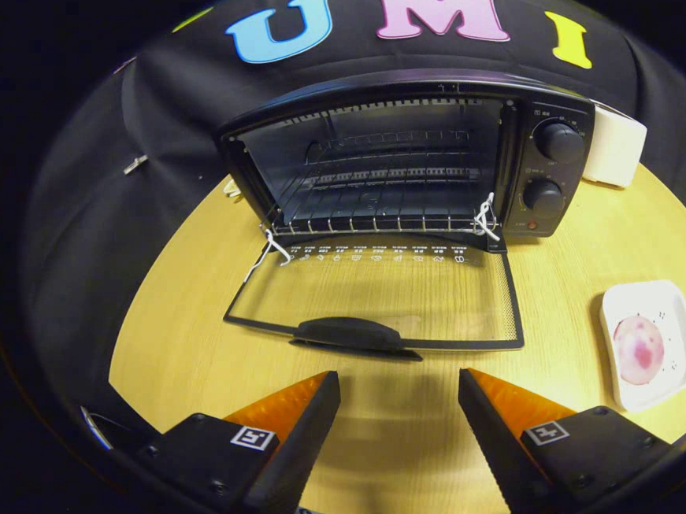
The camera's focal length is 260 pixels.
Find the distance between the spot at 554,306 and the pale yellow wooden table @ 205,323.
1) 0.714m
2) 0.405m
2
From where this photo was taken, how far away is the pale yellow wooden table @ 205,323?
1) 0.489m
2) 0.298m
2
How far is the spot at 418,452 from me, looking through this camera?
1) 0.090m
2) 0.138m
3) 0.213m
2
Give me the depth of the spot at 554,306.
1) 0.283m
2) 0.181m
2
How far from the camera would you say the spot at 581,249 is?
1) 0.204m
2) 0.299m
3) 0.139m
1
